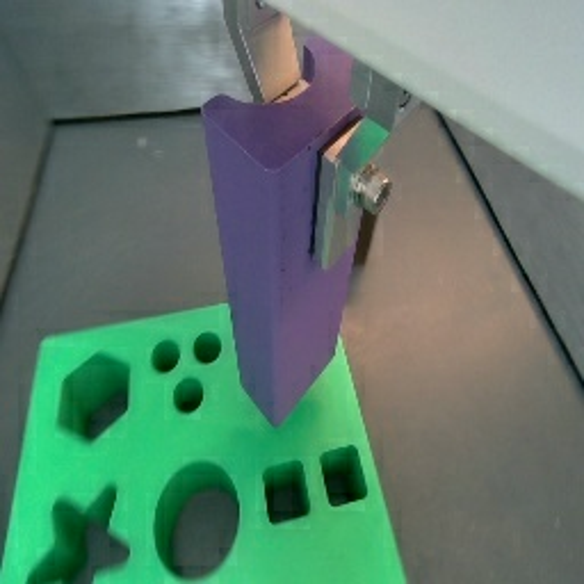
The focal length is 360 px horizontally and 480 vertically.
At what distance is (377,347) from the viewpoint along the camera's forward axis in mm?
339

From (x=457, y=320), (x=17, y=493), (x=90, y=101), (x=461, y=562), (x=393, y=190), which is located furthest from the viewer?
(x=90, y=101)

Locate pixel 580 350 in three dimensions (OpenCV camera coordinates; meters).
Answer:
(0.277, 0.039, 0.331)

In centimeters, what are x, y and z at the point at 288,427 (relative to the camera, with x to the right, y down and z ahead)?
(0.2, 7.0, 25.0)

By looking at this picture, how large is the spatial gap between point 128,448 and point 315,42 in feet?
0.707

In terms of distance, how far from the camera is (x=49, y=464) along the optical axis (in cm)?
23.2

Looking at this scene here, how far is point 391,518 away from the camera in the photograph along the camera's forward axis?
27.1 cm

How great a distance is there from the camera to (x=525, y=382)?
1.078ft

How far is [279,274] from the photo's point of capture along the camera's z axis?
0.462 feet

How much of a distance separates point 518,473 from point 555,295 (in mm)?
151

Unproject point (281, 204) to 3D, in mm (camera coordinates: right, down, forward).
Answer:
(-1, -23, 119)

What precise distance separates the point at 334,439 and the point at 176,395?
11.6 centimetres

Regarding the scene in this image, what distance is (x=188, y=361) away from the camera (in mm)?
270

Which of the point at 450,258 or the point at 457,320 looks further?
the point at 450,258

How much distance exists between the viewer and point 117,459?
23.5cm

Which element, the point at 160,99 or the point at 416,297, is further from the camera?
the point at 160,99

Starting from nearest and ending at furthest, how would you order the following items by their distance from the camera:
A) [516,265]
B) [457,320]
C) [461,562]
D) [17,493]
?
[17,493]
[461,562]
[457,320]
[516,265]

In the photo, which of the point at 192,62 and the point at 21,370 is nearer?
the point at 21,370

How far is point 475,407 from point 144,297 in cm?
32.0

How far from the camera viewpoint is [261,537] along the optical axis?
0.218 metres

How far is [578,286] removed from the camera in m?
0.344

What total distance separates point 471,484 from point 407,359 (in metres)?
0.092

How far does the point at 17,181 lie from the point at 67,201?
5.5cm
